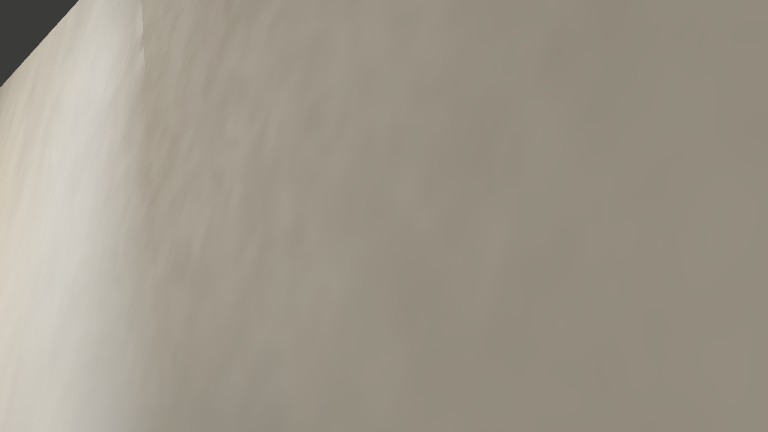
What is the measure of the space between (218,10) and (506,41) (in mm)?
421

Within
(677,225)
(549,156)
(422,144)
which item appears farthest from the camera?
(422,144)

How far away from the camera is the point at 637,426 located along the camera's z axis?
0.200 metres

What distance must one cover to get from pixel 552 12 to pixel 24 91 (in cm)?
220.7

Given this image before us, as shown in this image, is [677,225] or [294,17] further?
[294,17]

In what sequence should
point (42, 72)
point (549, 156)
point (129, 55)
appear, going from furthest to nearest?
1. point (42, 72)
2. point (129, 55)
3. point (549, 156)

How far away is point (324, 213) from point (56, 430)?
55.3cm

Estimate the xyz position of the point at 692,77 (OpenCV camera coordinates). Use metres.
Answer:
(0.092, -0.041, 0.212)

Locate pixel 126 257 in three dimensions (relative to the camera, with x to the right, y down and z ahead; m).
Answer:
(-0.254, 0.041, 0.700)

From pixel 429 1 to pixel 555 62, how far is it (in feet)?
0.344

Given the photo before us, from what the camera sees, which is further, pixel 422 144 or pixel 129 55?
pixel 129 55

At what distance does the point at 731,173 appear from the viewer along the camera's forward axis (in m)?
0.195

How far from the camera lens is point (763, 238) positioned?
0.600ft

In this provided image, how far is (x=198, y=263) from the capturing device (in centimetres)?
52.6

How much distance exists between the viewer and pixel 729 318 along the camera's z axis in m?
0.185

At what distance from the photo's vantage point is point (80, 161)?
1045 millimetres

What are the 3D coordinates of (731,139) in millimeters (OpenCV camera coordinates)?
(96, -21, 197)

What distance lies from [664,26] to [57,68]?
62.74 inches

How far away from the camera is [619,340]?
8.32 inches

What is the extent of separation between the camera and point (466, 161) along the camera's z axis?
11.50 inches

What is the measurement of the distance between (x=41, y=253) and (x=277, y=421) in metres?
0.914

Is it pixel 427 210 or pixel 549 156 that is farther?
pixel 427 210

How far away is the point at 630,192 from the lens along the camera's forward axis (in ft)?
0.724
